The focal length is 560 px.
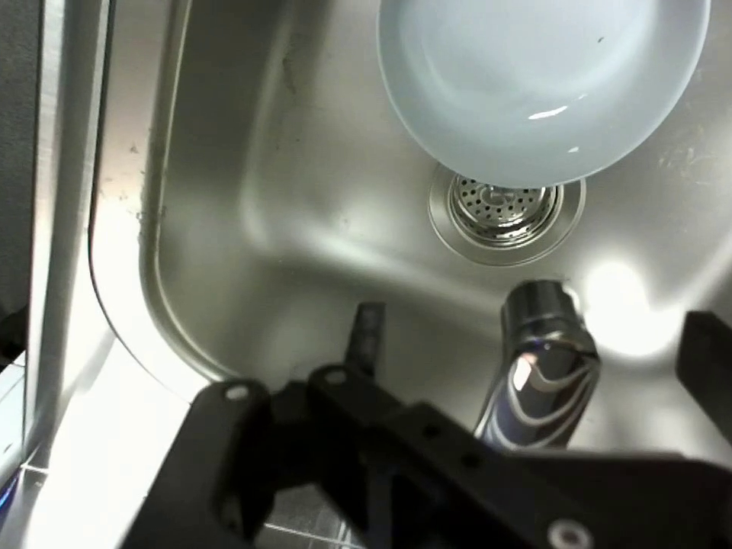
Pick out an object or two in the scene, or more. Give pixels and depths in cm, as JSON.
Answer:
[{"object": "sink", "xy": [322, 190], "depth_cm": 43.2}]

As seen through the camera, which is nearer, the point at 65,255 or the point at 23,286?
the point at 65,255

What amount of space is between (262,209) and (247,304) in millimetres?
79

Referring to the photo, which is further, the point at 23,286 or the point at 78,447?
the point at 23,286

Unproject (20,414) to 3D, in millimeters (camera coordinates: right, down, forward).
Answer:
(-227, 93, 393)

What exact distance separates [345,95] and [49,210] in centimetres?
19.9

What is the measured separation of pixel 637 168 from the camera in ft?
1.340

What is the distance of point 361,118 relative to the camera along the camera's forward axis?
1.334 feet

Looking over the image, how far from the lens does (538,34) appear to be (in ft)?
1.188

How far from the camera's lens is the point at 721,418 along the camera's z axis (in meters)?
0.130

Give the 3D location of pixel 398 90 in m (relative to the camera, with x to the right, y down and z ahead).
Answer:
(0.020, -0.114, 0.345)

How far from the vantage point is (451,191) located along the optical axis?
43.6 centimetres

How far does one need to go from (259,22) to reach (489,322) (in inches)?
11.51

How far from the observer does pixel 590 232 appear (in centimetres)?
43.9

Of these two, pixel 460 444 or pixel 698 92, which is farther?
pixel 698 92

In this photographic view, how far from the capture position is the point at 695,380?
144mm

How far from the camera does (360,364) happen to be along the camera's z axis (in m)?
0.127

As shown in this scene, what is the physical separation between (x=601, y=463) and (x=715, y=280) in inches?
17.00
